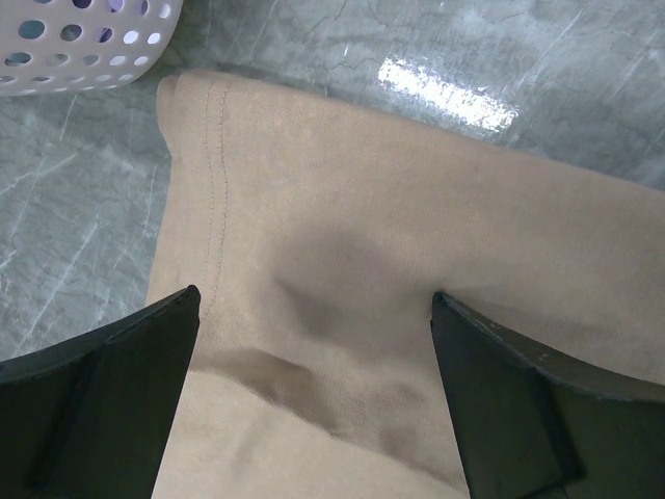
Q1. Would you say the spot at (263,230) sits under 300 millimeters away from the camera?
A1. Yep.

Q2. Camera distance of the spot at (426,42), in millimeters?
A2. ~135 millimeters.

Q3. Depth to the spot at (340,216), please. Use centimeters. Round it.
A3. ~16 centimeters.

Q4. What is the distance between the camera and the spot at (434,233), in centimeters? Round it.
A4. ~14 centimeters.

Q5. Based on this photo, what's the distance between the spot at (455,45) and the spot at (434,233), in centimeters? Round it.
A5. ~6 centimeters.

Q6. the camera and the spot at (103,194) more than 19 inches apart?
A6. Nope.

